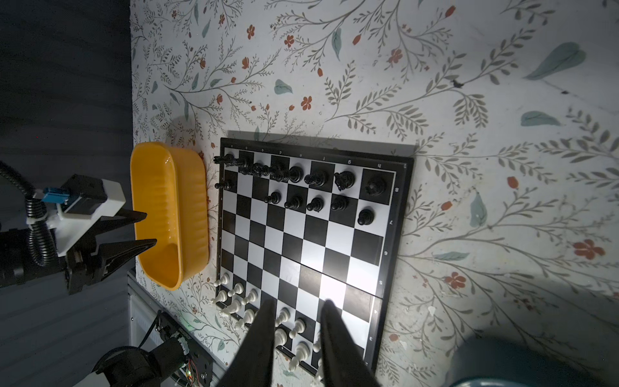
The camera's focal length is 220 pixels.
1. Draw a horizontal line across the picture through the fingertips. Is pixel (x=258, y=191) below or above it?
Above.
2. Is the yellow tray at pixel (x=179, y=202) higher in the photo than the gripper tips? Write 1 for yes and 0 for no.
1.
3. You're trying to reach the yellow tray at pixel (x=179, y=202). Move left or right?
Left.
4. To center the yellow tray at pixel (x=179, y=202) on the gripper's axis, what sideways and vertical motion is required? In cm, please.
18.9 cm to the left and 8.9 cm down.
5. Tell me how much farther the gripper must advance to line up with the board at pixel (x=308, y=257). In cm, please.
Around 15.1 cm.
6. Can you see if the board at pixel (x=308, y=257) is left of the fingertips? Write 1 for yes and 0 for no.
0
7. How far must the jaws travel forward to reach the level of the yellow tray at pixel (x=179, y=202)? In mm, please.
Around 245 mm.
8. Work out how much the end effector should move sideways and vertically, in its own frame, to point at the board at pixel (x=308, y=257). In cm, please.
1.5 cm to the right and 11.2 cm down.
